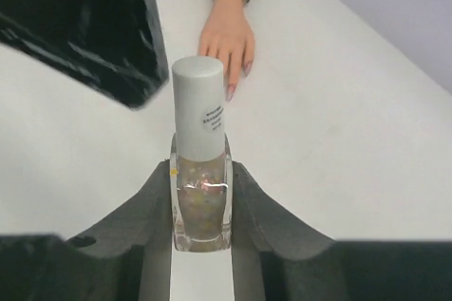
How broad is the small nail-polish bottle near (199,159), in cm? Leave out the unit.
2.0
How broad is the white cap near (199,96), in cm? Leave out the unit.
1.5
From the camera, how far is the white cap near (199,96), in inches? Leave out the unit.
4.3
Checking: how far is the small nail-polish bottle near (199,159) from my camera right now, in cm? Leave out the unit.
11.8
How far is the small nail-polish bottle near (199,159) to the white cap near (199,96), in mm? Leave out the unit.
21
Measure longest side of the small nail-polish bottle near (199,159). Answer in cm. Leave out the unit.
6.4
